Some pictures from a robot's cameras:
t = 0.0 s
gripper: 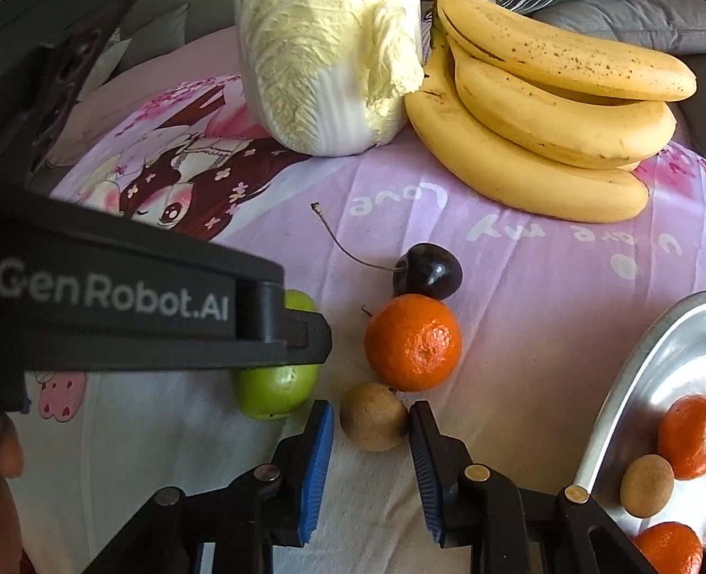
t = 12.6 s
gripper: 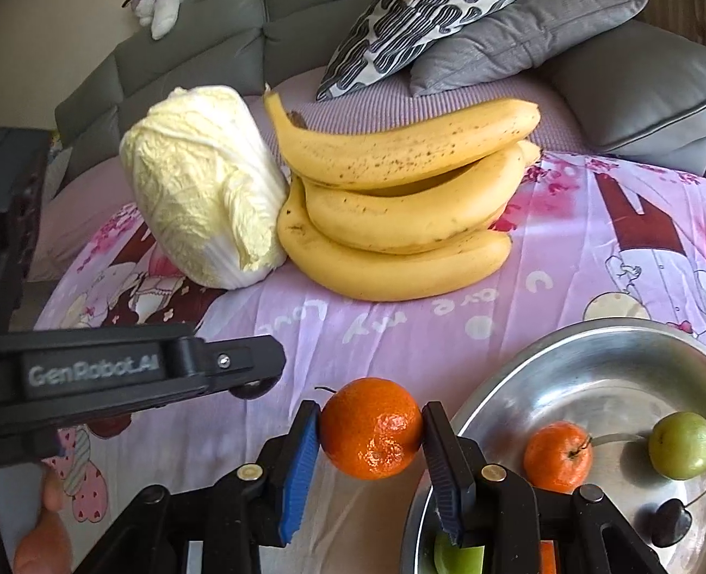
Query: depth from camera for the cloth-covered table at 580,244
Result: The image puts the cloth-covered table at 580,244 at a depth of 22.4 centimetres.
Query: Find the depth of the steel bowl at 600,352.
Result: The camera sees the steel bowl at 600,352 at a depth of 14.9 centimetres.
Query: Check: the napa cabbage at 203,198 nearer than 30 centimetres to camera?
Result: yes
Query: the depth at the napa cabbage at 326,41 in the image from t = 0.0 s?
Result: The distance from the camera to the napa cabbage at 326,41 in the image from t = 0.0 s is 12.9 centimetres.
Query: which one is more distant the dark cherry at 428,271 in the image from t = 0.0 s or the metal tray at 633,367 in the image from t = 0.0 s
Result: Out of the dark cherry at 428,271 in the image from t = 0.0 s and the metal tray at 633,367 in the image from t = 0.0 s, the one further from the camera is the dark cherry.
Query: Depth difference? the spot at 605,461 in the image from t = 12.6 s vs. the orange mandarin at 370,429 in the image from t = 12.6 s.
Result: Seen from the camera, the spot at 605,461 in the image from t = 12.6 s lies further off than the orange mandarin at 370,429 in the image from t = 12.6 s by about 2.7 centimetres.
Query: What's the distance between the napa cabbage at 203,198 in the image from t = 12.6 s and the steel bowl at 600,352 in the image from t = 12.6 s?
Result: The Euclidean distance from the napa cabbage at 203,198 in the image from t = 12.6 s to the steel bowl at 600,352 in the image from t = 12.6 s measures 25.1 centimetres.
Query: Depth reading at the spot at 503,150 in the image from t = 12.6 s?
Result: Measured from the camera, the spot at 503,150 in the image from t = 12.6 s is 20.6 centimetres away.
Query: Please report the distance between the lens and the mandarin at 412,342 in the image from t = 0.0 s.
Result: The depth of the mandarin at 412,342 in the image from t = 0.0 s is 11.6 centimetres.
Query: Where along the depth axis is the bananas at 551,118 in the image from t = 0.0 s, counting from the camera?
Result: The z-distance from the camera to the bananas at 551,118 in the image from t = 0.0 s is 13.5 centimetres.
